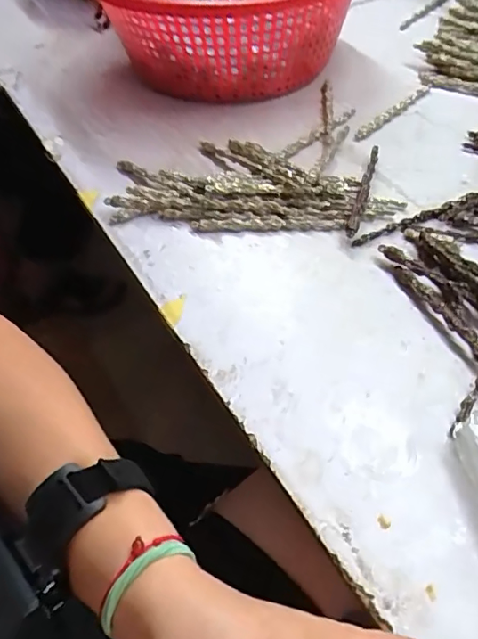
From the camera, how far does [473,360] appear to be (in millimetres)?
394

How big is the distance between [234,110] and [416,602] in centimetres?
55.7

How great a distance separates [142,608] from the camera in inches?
9.24

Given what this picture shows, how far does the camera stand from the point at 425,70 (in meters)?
0.669

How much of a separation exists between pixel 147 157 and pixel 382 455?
40.4 cm

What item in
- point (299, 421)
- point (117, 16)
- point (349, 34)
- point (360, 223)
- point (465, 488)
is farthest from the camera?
point (349, 34)

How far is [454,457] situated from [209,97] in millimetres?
503

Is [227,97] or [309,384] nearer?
[309,384]

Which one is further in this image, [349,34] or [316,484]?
[349,34]

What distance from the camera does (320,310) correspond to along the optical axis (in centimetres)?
43.6

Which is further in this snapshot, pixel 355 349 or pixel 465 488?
pixel 355 349

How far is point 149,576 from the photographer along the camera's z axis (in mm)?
242

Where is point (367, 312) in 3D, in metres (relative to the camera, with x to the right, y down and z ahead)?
(0.108, -0.006, 0.428)

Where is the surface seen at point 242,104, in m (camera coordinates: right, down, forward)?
(0.005, -0.269, 0.642)

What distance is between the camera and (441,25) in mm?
697

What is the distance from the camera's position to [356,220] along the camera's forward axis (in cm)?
49.1

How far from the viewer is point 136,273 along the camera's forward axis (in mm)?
471

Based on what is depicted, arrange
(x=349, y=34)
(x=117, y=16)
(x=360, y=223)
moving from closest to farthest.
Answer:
1. (x=360, y=223)
2. (x=117, y=16)
3. (x=349, y=34)

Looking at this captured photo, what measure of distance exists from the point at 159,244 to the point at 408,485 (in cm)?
30.9

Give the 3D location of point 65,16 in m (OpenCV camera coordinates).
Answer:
(-0.275, -0.481, 0.828)

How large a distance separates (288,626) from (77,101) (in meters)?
0.640

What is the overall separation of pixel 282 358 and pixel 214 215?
0.175 meters

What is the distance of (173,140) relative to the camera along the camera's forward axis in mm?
608
